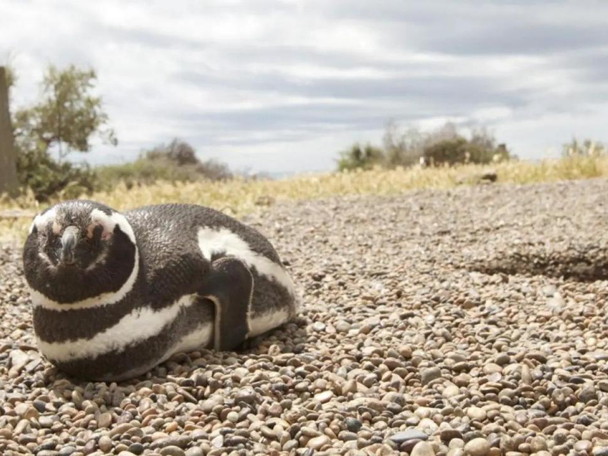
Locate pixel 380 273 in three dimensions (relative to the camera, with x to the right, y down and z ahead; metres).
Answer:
(0.56, 0.34, 5.89)

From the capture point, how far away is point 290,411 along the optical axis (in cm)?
333

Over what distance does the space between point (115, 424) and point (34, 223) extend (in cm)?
95

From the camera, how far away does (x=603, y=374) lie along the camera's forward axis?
3732 millimetres

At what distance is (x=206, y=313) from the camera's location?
3930 millimetres

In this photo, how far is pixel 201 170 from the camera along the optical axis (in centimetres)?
2030

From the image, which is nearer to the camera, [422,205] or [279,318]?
[279,318]

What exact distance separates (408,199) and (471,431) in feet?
23.4

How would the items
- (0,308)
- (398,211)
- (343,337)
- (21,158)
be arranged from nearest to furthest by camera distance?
(343,337)
(0,308)
(398,211)
(21,158)

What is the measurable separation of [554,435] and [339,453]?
0.84 m

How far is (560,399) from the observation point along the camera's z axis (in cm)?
342

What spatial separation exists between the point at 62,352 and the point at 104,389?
0.26 meters

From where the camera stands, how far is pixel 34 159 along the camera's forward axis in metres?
14.6

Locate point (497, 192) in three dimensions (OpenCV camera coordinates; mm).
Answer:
(2485, -460, 10369)

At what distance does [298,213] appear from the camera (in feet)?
30.5

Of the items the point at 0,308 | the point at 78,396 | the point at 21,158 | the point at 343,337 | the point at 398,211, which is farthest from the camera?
the point at 21,158

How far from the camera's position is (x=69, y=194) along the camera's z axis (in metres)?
13.8

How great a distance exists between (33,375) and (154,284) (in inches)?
32.8

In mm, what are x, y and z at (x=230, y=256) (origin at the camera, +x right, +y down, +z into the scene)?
(-366, 143, 3999)

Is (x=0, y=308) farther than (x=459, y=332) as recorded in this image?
Yes

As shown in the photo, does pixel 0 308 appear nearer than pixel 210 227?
No

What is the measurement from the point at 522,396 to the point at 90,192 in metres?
11.3

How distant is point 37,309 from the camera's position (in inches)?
144
